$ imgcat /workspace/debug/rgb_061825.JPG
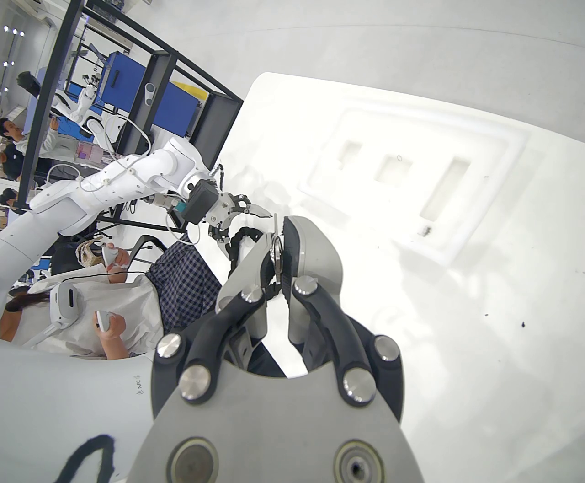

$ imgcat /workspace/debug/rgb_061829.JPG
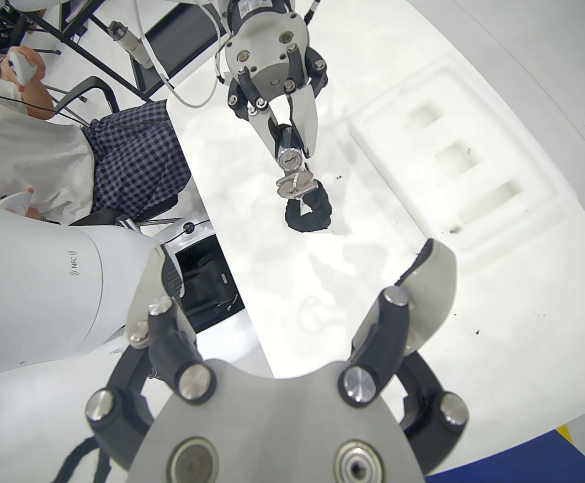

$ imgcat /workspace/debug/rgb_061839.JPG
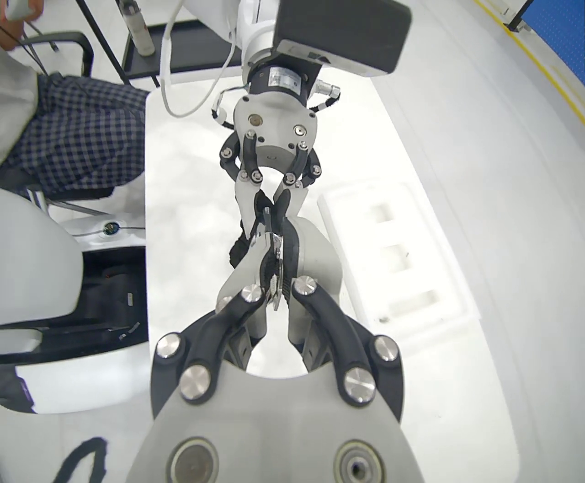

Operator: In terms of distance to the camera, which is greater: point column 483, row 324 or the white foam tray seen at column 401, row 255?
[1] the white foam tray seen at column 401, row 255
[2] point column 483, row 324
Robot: 2
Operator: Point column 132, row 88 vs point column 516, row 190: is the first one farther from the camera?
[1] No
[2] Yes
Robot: 1
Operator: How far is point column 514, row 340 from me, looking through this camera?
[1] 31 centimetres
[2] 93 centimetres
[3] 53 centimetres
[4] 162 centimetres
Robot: 2
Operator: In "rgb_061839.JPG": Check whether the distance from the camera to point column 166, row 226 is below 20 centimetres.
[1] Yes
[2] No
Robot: 2
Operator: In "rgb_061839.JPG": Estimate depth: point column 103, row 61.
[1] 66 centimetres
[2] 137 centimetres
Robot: 2
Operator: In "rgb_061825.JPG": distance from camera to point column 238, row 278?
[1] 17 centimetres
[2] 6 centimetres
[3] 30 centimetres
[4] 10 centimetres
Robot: 4
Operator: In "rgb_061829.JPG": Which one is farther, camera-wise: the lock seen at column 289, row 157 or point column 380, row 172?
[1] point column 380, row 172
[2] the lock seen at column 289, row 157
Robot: 1
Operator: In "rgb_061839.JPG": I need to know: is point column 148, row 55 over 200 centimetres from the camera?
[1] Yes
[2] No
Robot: 2
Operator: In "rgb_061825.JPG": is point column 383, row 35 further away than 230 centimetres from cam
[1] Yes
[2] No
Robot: 2
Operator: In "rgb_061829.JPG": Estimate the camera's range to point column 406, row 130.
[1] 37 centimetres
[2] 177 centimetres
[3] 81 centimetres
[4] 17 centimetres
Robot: 1
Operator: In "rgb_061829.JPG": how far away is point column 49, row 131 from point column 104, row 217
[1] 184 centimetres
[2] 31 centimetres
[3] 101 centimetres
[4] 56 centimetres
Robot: 2
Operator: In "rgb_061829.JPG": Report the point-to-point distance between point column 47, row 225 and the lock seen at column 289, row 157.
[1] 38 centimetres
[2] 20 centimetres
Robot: 1
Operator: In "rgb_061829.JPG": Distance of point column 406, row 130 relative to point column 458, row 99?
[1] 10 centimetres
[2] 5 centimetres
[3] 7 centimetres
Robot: 1
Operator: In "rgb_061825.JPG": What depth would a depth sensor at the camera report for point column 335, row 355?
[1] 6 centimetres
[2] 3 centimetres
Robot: 1
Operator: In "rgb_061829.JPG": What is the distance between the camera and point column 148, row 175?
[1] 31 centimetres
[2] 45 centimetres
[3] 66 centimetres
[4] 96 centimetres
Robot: 3
